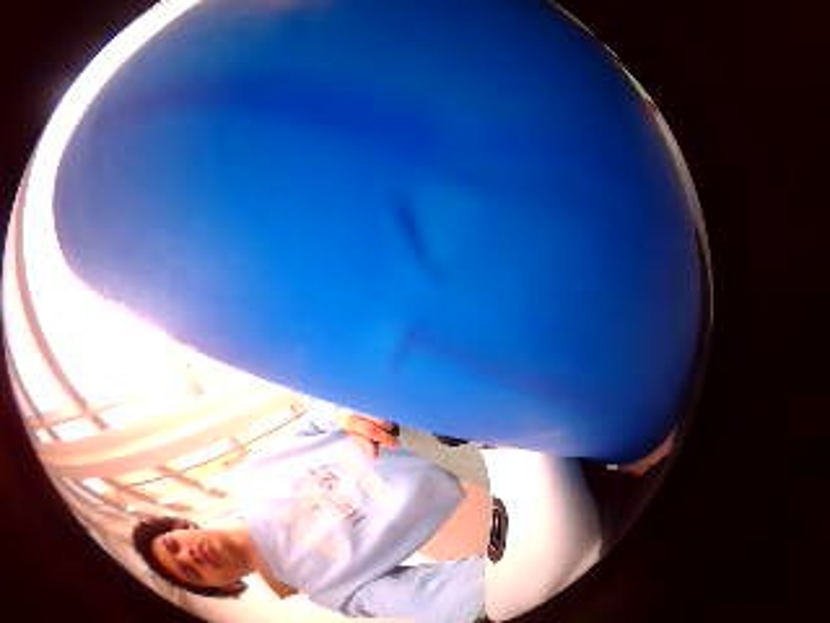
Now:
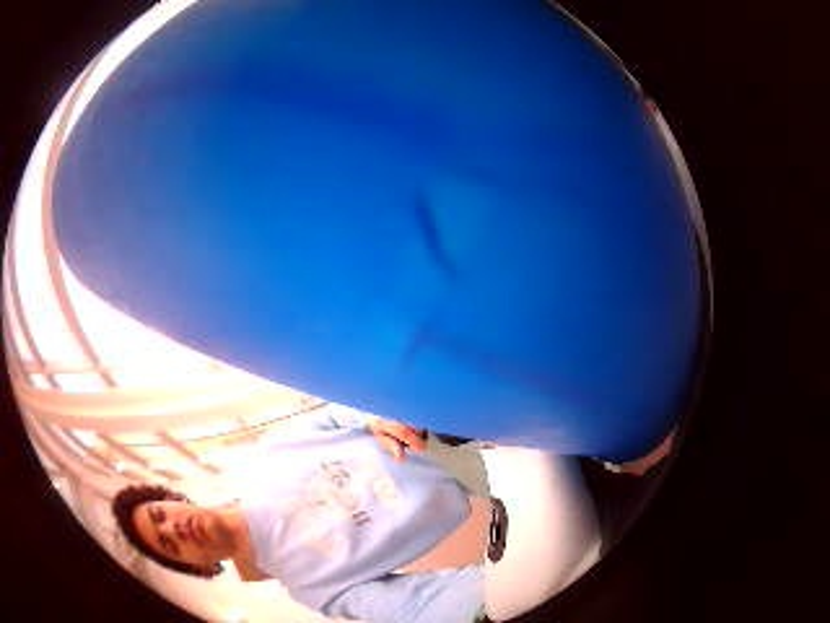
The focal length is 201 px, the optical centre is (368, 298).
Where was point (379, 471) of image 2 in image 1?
[365, 469]
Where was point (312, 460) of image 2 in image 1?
[300, 468]
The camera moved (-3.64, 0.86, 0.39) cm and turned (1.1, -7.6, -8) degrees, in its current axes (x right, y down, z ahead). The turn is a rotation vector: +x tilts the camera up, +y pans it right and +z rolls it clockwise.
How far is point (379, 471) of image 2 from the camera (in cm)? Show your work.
Same point in image 1: (365, 469)
Lens distortion: too large to triangulate
Estimated depth: about 32.9 cm
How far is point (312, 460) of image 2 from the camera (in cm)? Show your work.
Same point in image 1: (300, 468)
Lens distortion: too large to triangulate
Estimated depth: about 36.1 cm
